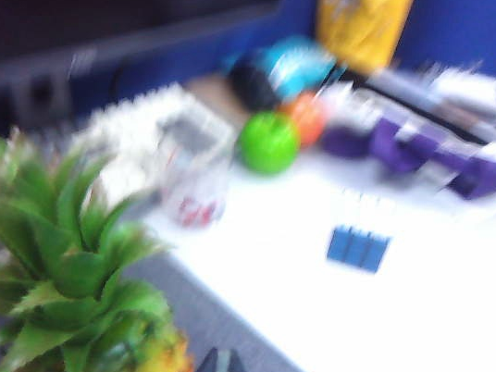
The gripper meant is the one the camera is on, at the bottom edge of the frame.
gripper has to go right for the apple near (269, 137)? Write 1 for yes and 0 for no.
1

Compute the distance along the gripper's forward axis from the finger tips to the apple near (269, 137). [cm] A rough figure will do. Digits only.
42

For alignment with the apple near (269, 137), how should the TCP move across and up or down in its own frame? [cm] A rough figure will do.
right by 1 and down by 12

